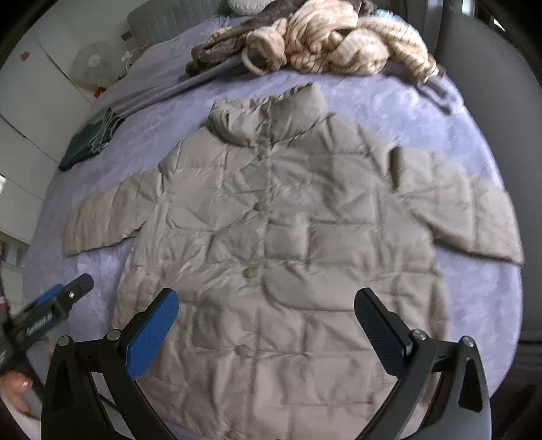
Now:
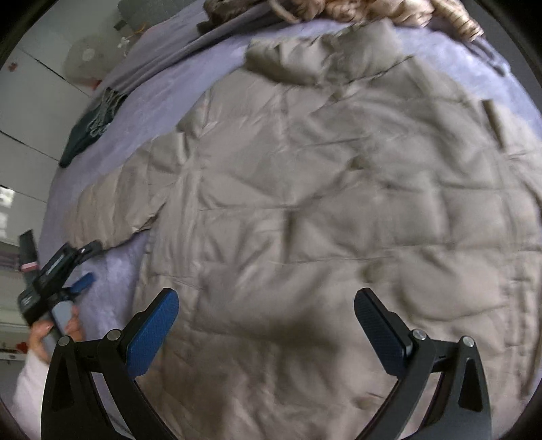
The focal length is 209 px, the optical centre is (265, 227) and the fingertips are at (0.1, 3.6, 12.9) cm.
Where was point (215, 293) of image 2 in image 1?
[167, 277]
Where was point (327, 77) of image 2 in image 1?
[257, 140]
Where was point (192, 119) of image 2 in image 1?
[167, 165]
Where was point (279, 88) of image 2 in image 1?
[225, 148]
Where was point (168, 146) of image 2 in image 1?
[151, 182]
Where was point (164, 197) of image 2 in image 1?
[146, 217]
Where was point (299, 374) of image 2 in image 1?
[203, 324]
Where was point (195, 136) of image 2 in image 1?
[168, 178]
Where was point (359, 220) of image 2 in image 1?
[246, 241]
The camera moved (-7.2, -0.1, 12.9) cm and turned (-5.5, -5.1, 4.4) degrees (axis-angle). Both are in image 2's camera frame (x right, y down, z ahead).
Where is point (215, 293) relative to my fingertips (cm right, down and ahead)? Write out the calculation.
Same point in image 1: (167, 277)
Lens distortion: too large to triangulate
Depth ≈ 17.1 cm
Right of the camera ≈ -4.4 cm
Down from the camera ≈ 5.7 cm
From the fingertips = (right, down, depth) − fingertips = (-4.4, 5.7, 17.1) − (0.1, 3.6, 12.9) = (-4.5, 2.1, 4.2) cm
Between the fingers? no
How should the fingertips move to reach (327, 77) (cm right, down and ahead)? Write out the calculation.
Same point in image 1: (257, 140)
Lens distortion: too large to triangulate
Depth ≈ 19.6 cm
Right of the camera ≈ 7.5 cm
Down from the camera ≈ -18.3 cm
From the fingertips = (right, down, depth) − fingertips = (7.5, -18.3, 19.6) − (0.1, 3.6, 12.9) = (7.4, -21.9, 6.7) cm
Between the fingers? no
